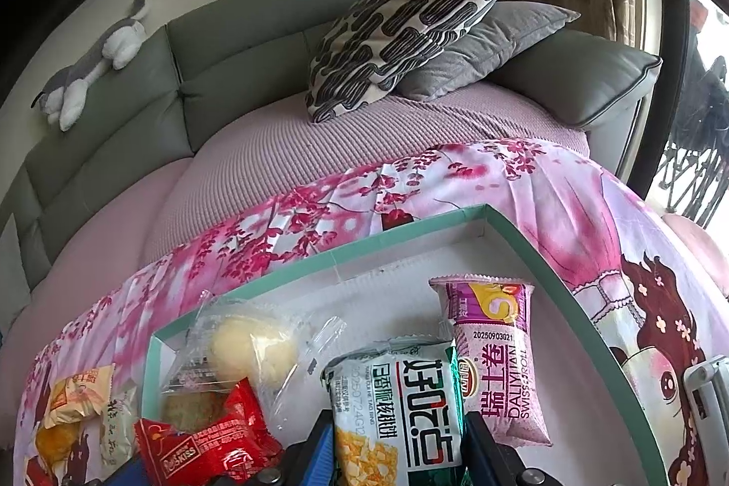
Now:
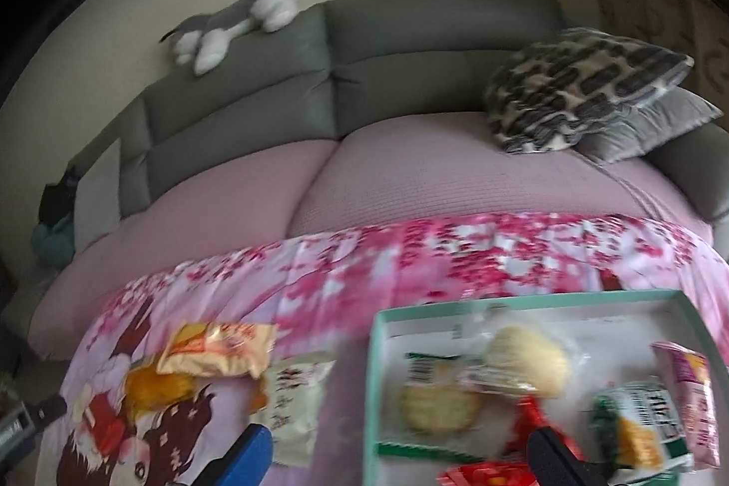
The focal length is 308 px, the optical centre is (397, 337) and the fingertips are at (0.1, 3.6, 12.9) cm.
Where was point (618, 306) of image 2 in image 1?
[397, 249]
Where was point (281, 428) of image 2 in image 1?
[114, 451]
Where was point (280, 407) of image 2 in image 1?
[110, 434]
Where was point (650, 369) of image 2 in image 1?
[436, 316]
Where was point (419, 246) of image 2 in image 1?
[207, 253]
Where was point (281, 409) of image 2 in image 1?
[111, 435]
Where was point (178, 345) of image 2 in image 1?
[53, 402]
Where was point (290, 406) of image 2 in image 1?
[115, 432]
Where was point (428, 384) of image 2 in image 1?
[179, 392]
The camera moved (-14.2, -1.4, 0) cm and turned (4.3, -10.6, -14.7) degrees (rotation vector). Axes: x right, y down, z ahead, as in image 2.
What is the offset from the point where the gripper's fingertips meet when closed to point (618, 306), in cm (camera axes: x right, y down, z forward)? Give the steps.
Match in image 1: (397, 249)
Lens distortion: too large to triangulate
Depth by eye ≈ 21.4 cm
Right of the camera ≈ 19.0 cm
Down from the camera ≈ -2.6 cm
From the fingertips = (right, down, depth) − fingertips = (19.0, -2.6, 21.4) − (0.1, 3.6, 12.9) = (18.9, -6.2, 8.5) cm
Would the fingertips close on that exact spot? no
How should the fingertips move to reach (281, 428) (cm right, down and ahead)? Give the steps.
Match in image 1: (114, 451)
Lens distortion: too large to triangulate
Depth by eye ≈ 19.5 cm
Right of the camera ≈ -8.0 cm
Down from the camera ≈ 6.3 cm
From the fingertips = (right, down, depth) − fingertips = (-8.0, 6.3, 19.5) − (0.1, 3.6, 12.9) = (-8.1, 2.7, 6.6) cm
Would the fingertips close on that exact spot? no
